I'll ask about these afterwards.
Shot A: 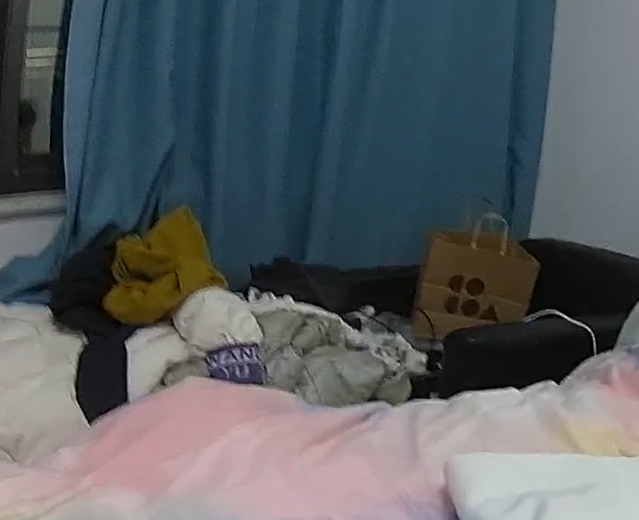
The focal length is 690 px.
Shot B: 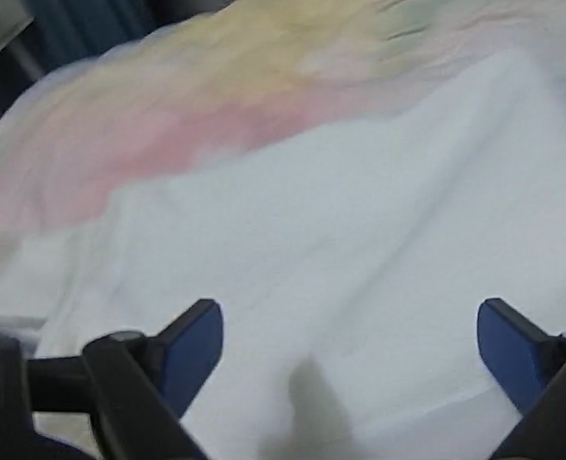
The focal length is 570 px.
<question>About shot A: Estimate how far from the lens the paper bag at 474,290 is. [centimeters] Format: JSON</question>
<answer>{"answer_cm": 193}</answer>
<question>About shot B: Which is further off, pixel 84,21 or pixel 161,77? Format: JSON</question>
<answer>{"answer": "pixel 84,21"}</answer>
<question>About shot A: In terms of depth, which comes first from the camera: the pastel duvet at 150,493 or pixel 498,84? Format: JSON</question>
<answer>{"answer": "pastel duvet at 150,493"}</answer>
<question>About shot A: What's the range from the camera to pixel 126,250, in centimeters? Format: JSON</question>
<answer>{"answer_cm": 158}</answer>
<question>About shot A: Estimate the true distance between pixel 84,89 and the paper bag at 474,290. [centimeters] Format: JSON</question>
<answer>{"answer_cm": 120}</answer>
